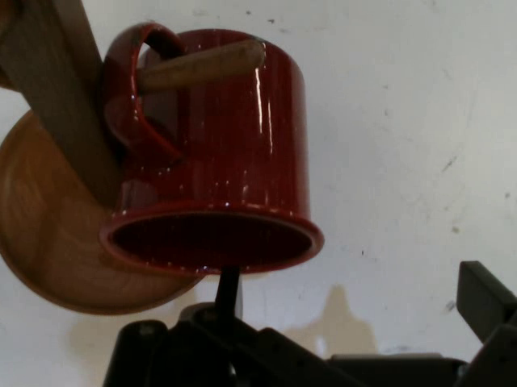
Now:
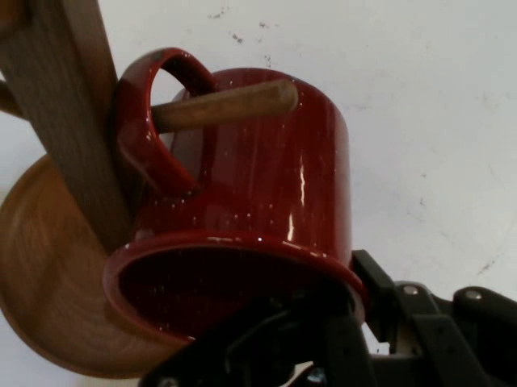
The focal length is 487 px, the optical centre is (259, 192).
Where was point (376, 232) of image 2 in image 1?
[348, 148]
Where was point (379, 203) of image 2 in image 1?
[348, 120]
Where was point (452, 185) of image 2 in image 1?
[412, 92]
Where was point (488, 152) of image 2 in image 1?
[442, 56]
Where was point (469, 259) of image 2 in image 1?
[434, 158]
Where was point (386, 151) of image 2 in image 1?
[348, 70]
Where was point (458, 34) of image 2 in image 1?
out of view
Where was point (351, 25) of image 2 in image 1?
out of view
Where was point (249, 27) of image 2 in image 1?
out of view
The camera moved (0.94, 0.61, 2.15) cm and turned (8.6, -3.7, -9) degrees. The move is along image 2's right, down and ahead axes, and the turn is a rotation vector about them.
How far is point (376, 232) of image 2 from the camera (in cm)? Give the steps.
In image 1: (348, 148)
Lens distortion: small
Without the rotation = (348, 148) rotated by (-8.6, 3.7, 9) degrees = (381, 238)
Parallax in y = 238 - 232 = 6 px, too small to triangulate
Depth ~ 32.1 cm
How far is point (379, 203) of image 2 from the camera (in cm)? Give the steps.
In image 1: (348, 120)
Lens distortion: small
Without the rotation = (348, 120) rotated by (-8.6, 3.7, 9) degrees = (384, 210)
Parallax in y = 210 - 203 = 7 px, too small to triangulate
Depth ~ 33.1 cm
